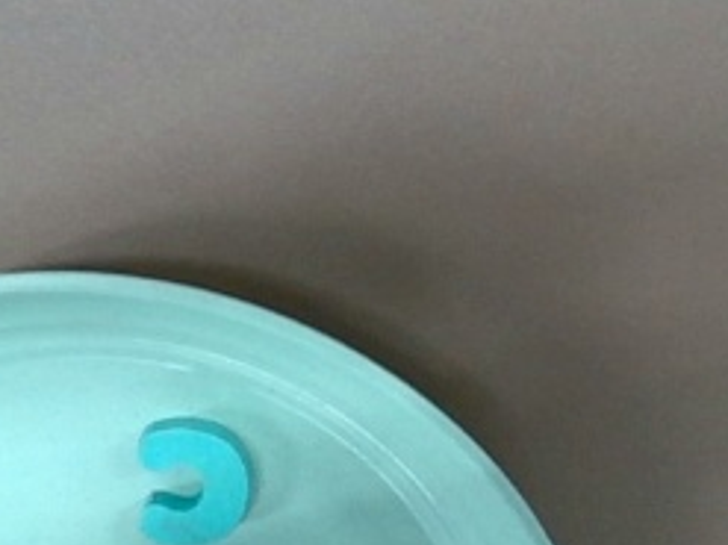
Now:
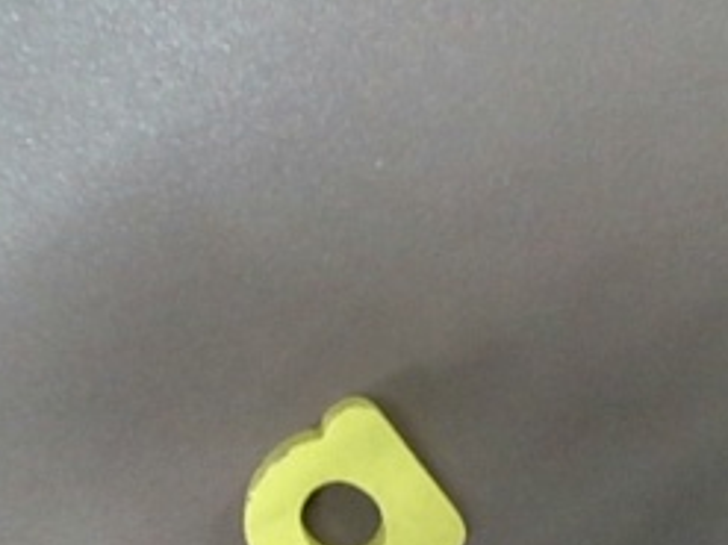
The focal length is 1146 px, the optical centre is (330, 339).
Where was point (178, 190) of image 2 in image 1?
out of view
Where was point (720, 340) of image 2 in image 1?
out of view
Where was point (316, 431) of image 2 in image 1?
out of view
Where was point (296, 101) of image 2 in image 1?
out of view
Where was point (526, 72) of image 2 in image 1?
out of view
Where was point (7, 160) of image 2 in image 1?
out of view
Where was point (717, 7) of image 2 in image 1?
out of view
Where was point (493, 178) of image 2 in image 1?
out of view
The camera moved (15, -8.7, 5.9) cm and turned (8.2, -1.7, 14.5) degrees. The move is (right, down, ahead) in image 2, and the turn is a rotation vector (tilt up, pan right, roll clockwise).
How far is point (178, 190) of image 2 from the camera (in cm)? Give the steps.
Same point in image 1: out of view, so can't triangulate
Estimated depth ≈ 14.8 cm
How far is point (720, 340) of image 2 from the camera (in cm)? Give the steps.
Same point in image 1: out of view, so can't triangulate
Estimated depth ≈ 15.3 cm
